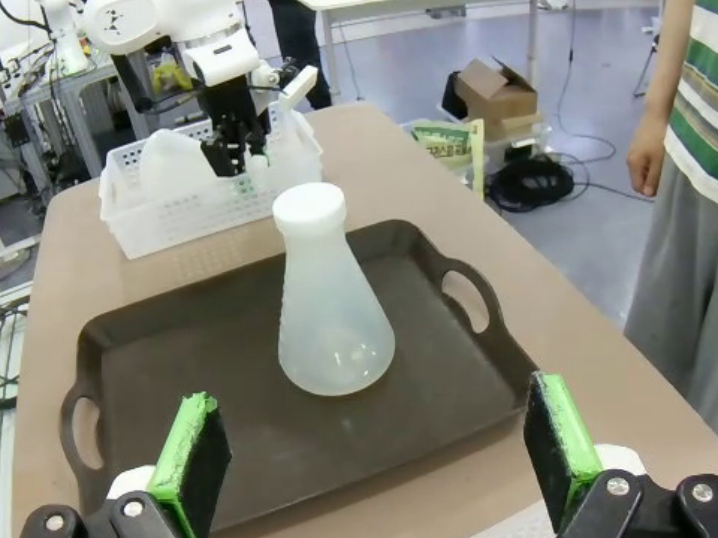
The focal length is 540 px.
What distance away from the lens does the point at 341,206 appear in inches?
14.81

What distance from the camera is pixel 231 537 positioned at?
36.8 centimetres

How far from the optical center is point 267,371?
0.49 meters

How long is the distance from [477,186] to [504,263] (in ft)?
4.94

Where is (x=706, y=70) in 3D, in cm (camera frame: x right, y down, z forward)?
(42.3, -24.3, 53.2)

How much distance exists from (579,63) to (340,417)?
12.834ft

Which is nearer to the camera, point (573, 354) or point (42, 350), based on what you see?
point (573, 354)

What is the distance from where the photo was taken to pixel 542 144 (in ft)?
7.88

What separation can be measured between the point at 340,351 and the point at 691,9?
626 mm

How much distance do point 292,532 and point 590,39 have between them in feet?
15.48

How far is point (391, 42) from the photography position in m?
4.22

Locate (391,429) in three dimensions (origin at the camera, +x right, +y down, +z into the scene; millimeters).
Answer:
(26, 131, 428)

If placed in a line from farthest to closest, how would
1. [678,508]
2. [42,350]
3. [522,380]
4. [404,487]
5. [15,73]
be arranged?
[15,73] → [42,350] → [522,380] → [404,487] → [678,508]

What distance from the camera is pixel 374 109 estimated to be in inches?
36.03

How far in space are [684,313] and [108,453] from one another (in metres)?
0.78

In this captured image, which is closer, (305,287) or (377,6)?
(305,287)

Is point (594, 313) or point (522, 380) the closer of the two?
point (522, 380)

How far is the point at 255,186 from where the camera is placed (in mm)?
652

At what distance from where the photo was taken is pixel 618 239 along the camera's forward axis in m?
2.02

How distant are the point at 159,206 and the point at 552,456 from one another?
596 millimetres

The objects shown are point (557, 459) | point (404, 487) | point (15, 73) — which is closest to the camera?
point (557, 459)

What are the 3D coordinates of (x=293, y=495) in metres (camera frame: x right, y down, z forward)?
(-0.051, 0.174, 0.390)

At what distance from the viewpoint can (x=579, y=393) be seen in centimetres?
43.1
